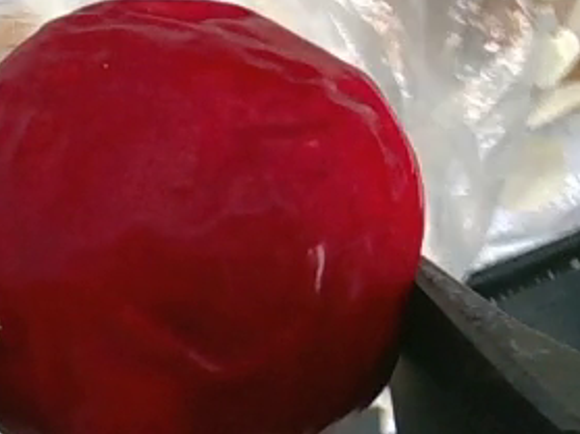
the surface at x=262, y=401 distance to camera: 11.0cm.
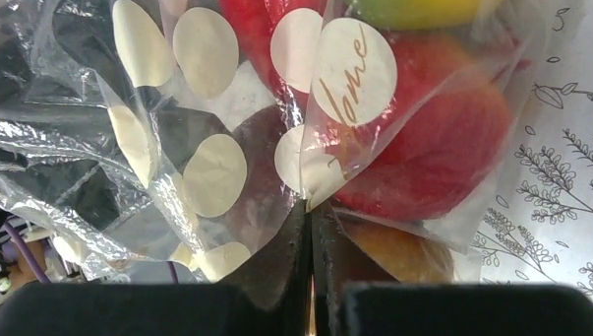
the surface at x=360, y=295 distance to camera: 3.5cm.
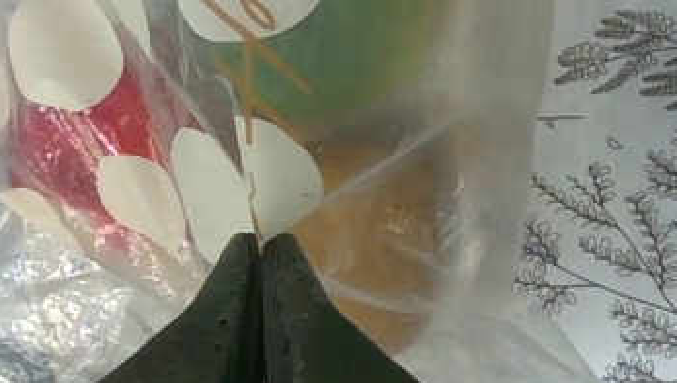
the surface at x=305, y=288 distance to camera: 11.5cm.
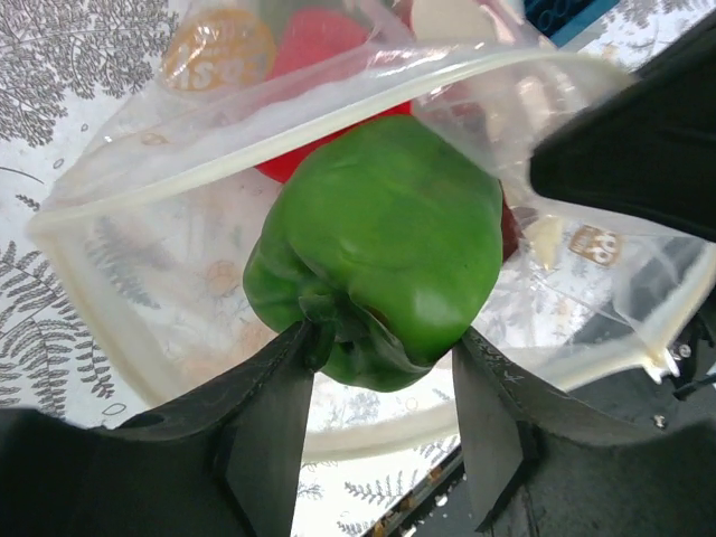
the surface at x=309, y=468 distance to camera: 25.1cm.
